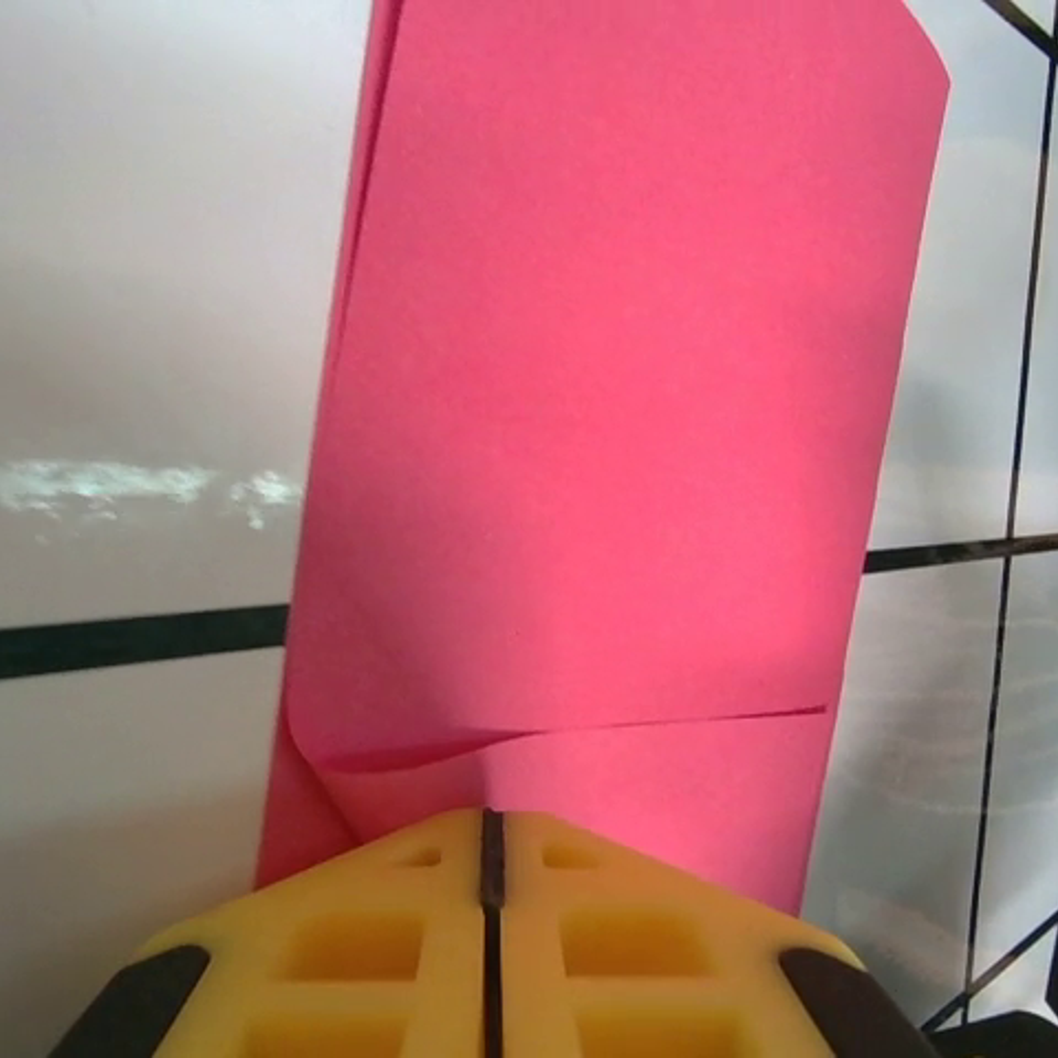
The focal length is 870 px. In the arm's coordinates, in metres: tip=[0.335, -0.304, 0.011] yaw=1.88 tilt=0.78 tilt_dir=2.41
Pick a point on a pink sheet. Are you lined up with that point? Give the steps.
Pink sheet: at (633, 225)
Spot straight below the gripper: (474, 841)
Offset right in the image ≈ 0.022 m
Offset up in the image ≈ 0.070 m
Image right, in the arm's axes = (cos(yaw), sin(yaw)) = (cos(1.88), sin(1.88)) = (-0.304, 0.953)
Image up, in the arm's axes = (-sin(yaw), cos(yaw)) = (-0.953, -0.304)
Move = offset right · image right + offset up · image up = 0.022 · (-0.304, 0.953) + 0.070 · (-0.953, -0.304) = (-0.073, 0.000) m
Goal = tip + move = (0.335, -0.304) + (-0.073, 0.000) = (0.262, -0.304) m
Length of the move = √((-0.073)² + 0.000²) = 0.073 m
Lined up (within 0.02 m)? 0.073 ≥ 0.02, so no
